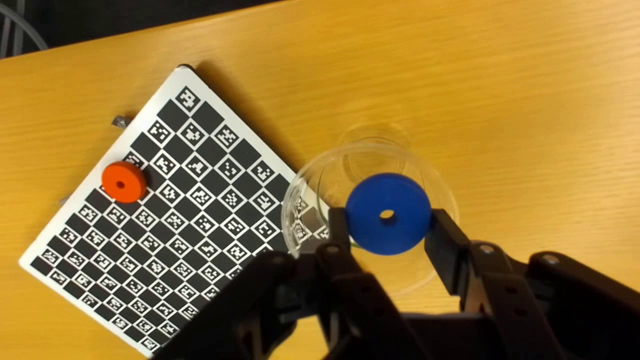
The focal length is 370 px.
Can you estimate how wide the blue disc at (387, 235) actually is? A rough figure will do. Say it as you would aloud.
Answer:
four centimetres
What's nearer the camera in this picture, the checkered board at (138, 259) or the orange disc at (123, 178)?
Answer:
the orange disc
How far is the blue disc at (387, 235) from where the picture was taken? A rough figure will do. Say it as you would aloud.
Answer:
seventeen centimetres
